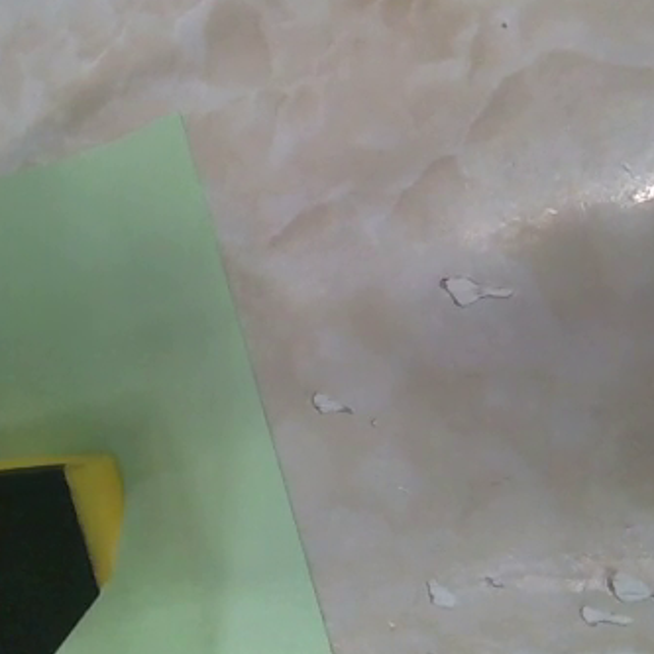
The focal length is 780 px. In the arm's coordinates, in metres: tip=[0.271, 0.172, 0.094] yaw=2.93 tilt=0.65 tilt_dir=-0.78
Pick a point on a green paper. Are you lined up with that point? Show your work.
Green paper: pixel (77, 287)
Where the gripper would land if it went straight down: (579, 342)
Gap right in the image ~ -0.162 m
Gap up in the image ~ -0.005 m (as if seen from straight overhead; perspective puts the point's pixel above the landing spot)
Image right, in the arm's axes = (cos(yaw), sin(yaw)) = (cos(2.93), sin(2.93)) = (-0.978, 0.210)
Image up, in the arm's axes = (-sin(yaw), cos(yaw)) = (-0.210, -0.978)
Move = gap right * image right + gap up * image up = -0.162 * (-0.978, 0.210) + (-0.005) * (-0.210, -0.978) = (0.159, -0.029) m
New position = tip + move = (0.271, 0.172) + (0.159, -0.029) = (0.430, 0.143) m
Distance to move = sqrt(0.159**2 + (-0.029)**2) = 0.162 m
Lined up (within 0.02 m)? 0.162 >= 0.02, so no
